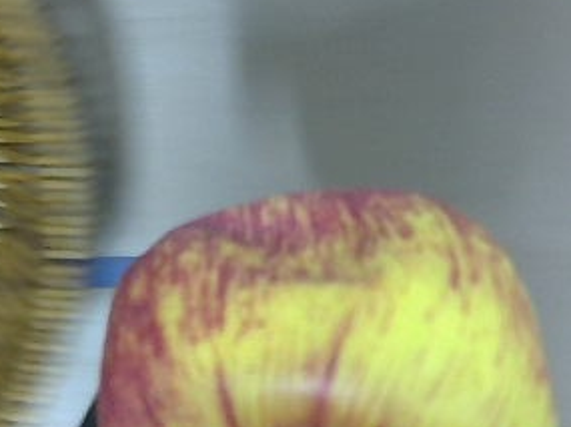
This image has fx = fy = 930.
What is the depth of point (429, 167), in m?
0.28
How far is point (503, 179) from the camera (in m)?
0.28
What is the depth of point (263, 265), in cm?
11.6
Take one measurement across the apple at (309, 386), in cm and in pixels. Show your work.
Actual size: about 5.5 cm
Edges: (99, 386), (549, 386)
Size in the image = 549 - 99 = 450 px
